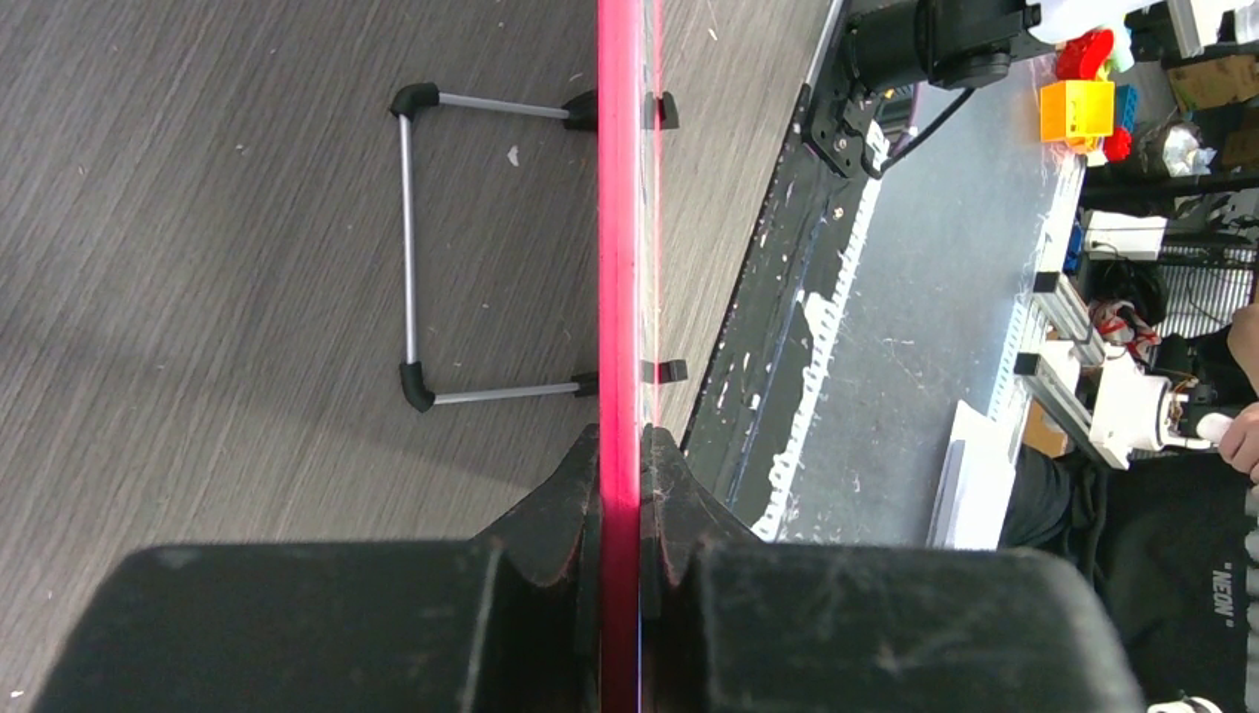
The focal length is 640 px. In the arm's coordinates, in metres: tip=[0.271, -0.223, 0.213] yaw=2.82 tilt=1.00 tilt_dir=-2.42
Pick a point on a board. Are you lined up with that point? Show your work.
Board: pixel (622, 208)
Going straight down, the gripper lands at: (368, 378)
Offset right in the picture ~ -0.036 m, after correcting for the viewing angle (in raw pixels, the point is right of the landing spot)
Offset up in the picture ~ 0.042 m
Picture right, in the arm's axes = (cos(yaw), sin(yaw)) = (cos(2.82), sin(2.82)) = (-0.949, 0.316)
Picture up, in the arm's axes = (-sin(yaw), cos(yaw)) = (-0.316, -0.949)
Move = offset right * picture right + offset up * picture up = -0.036 * (-0.949, 0.316) + 0.042 * (-0.316, -0.949) = (0.021, -0.051) m
Target = tip + move = (0.271, -0.223) + (0.021, -0.051) = (0.292, -0.274) m
Distance to move = sqrt(0.021**2 + (-0.051)**2) = 0.055 m
Lined up (within 0.02 m)? 0.055 >= 0.02, so no
